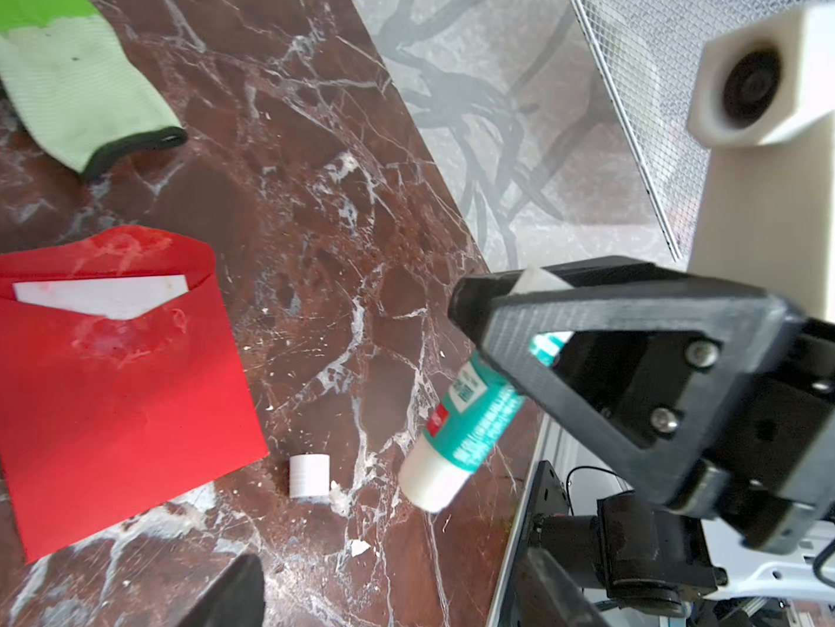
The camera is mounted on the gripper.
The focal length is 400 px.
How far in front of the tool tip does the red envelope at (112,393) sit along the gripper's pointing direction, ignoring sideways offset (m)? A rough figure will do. 0.10 m in the pointing direction.
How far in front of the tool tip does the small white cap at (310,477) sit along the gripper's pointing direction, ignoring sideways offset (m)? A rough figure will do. 0.11 m in the pointing direction.
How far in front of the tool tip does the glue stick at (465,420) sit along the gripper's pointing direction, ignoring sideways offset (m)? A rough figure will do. 0.04 m in the pointing direction.
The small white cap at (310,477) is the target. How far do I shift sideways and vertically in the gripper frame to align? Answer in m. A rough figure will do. Go 0.05 m to the left and 0.08 m down.
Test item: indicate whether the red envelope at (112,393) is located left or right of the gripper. Easy: left.
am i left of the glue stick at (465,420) Yes.
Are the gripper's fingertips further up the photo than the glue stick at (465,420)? No.
